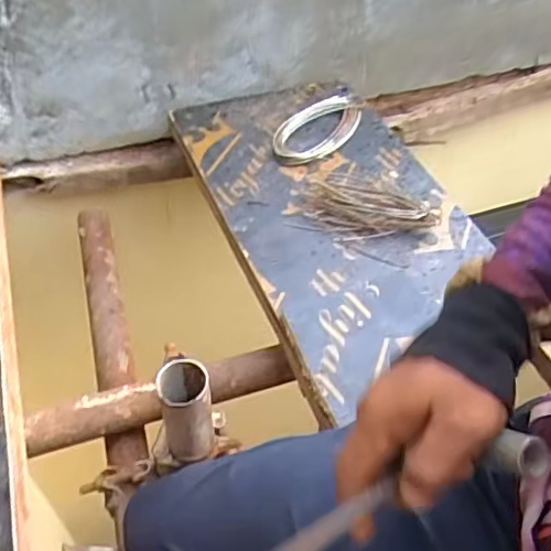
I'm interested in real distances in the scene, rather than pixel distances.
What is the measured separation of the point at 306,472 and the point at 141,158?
2.268 ft

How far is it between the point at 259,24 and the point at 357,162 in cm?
26.6

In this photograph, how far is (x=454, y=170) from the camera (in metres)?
1.343

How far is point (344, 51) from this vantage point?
1.024 m

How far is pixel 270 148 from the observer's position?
90.3 cm

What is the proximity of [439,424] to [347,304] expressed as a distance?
14.95 inches

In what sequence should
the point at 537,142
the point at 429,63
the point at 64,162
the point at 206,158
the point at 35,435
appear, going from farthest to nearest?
the point at 537,142 > the point at 429,63 > the point at 64,162 > the point at 206,158 > the point at 35,435

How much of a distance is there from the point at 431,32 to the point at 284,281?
59.1 cm

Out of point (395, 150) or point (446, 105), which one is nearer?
point (395, 150)

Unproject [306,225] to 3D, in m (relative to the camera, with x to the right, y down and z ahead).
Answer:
(0.040, -0.064, 0.795)

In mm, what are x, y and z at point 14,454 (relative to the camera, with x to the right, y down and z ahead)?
(-246, 169, 602)

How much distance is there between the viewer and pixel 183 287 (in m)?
1.119

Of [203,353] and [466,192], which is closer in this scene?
[203,353]

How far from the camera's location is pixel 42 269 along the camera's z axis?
3.737ft

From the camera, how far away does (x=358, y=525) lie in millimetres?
342

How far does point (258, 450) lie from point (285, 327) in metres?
0.167

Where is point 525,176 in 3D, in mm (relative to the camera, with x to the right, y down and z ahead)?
(592, -234, 1460)

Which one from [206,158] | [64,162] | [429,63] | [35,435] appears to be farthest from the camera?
[429,63]

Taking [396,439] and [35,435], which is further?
[35,435]

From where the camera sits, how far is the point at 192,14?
36.04 inches

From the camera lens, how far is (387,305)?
27.55 inches

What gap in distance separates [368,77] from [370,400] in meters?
0.834

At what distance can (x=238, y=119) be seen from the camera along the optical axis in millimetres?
972
